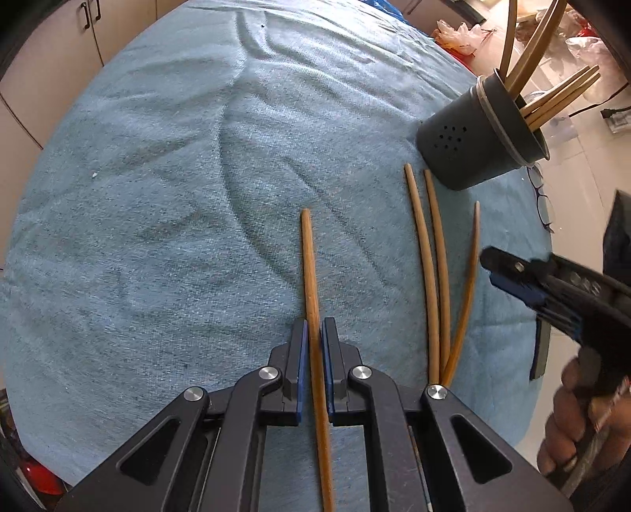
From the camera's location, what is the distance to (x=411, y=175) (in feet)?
0.54

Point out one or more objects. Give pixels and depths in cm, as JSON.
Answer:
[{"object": "wooden chopstick", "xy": [309, 267], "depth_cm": 12.9}, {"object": "blue towel", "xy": [157, 197], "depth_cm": 10.8}, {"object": "dark grey holder", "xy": [473, 141], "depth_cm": 13.2}]

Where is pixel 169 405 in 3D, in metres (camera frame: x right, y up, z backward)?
(-0.046, -0.045, -0.057)

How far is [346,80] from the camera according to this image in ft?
0.55

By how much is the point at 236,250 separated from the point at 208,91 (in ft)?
0.38

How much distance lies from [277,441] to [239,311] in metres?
0.08

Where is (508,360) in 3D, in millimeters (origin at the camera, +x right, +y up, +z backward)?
(226, -114, -197)

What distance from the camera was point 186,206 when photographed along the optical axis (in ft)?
0.37

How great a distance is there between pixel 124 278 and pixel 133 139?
8.5cm

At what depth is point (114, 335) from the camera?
9.0 cm

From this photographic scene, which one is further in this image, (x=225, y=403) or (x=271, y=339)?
(x=271, y=339)

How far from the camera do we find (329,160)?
0.15m

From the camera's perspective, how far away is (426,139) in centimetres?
17.1

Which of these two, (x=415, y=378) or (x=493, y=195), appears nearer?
(x=415, y=378)

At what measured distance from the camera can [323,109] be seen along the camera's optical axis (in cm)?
15.3

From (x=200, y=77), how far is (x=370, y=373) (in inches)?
8.14

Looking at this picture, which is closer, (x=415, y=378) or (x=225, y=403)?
(x=225, y=403)

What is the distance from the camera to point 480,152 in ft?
0.44
